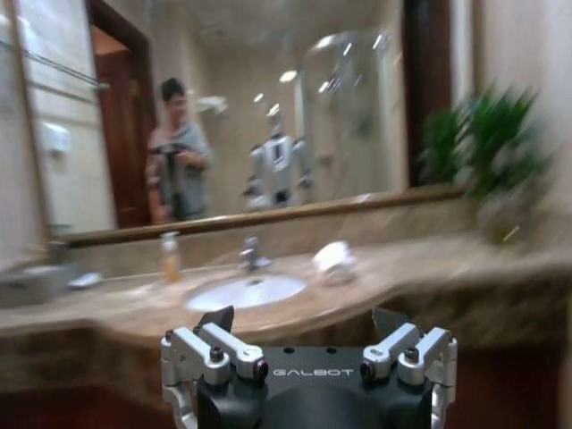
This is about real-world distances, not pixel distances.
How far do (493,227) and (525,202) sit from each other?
159 millimetres

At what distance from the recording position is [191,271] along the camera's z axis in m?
1.337

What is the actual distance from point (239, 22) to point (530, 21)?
2.600 meters

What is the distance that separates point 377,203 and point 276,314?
0.652 metres

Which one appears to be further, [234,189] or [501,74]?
[234,189]

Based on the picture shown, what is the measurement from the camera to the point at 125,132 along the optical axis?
8.691ft

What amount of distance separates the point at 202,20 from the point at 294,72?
3.905 feet

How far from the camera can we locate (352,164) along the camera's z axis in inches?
143.32

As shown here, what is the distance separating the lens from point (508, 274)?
2.948 ft

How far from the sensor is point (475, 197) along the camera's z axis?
42.09 inches

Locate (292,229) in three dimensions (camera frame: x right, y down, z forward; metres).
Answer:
(0.020, 0.035, 1.322)

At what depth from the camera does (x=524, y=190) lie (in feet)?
3.521

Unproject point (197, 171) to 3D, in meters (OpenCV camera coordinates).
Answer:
(-0.757, -0.301, 2.423)

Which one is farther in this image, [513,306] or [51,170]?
[51,170]

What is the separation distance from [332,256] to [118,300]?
0.838 m

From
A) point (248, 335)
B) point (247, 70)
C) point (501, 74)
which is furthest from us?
point (247, 70)

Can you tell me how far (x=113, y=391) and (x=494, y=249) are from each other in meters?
1.514

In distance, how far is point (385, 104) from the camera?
282.4 cm

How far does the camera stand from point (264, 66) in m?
3.615

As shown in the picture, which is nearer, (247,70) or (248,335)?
(248,335)

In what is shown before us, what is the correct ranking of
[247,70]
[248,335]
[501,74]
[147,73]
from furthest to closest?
1. [247,70]
2. [147,73]
3. [501,74]
4. [248,335]

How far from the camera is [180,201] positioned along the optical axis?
2387mm

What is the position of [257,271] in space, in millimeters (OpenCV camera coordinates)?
(-133, 170, 1260)
